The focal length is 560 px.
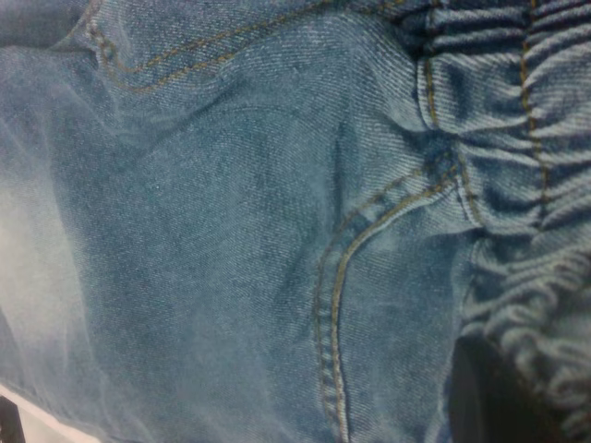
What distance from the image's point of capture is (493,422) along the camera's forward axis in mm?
90

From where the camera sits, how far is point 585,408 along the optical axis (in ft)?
0.304

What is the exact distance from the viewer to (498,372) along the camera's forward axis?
4.20 inches

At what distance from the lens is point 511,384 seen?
0.103m

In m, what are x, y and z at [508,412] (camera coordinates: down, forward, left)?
(0.030, 0.093, -0.035)

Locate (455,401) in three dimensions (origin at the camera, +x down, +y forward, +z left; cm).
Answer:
(4.0, 12.9, -3.7)

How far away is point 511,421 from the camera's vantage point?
0.090m

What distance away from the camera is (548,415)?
0.316 feet

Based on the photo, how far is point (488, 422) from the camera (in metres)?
0.090

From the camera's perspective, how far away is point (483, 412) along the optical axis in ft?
0.308

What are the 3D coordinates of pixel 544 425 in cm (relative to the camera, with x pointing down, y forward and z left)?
(3.2, 9.1, -4.1)

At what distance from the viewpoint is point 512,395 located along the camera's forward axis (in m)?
0.099
